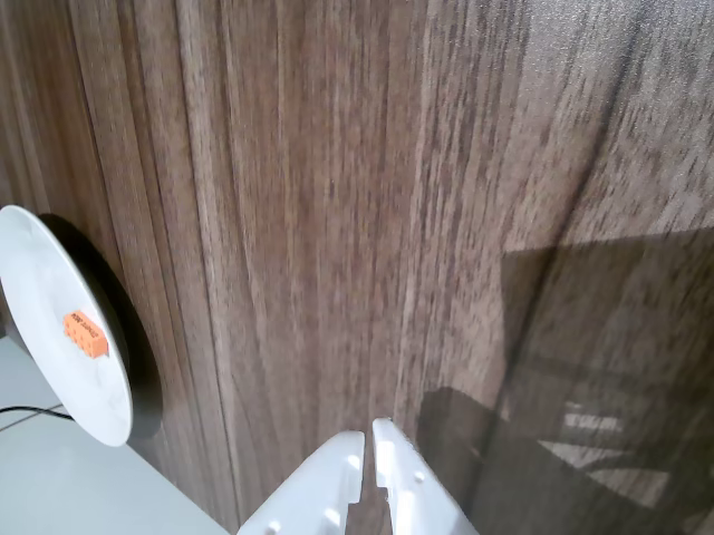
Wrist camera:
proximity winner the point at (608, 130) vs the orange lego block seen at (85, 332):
point at (608, 130)
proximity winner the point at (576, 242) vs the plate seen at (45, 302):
point at (576, 242)
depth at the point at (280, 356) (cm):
18.6
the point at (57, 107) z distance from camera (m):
0.245
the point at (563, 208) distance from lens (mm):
96
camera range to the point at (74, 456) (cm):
43.2
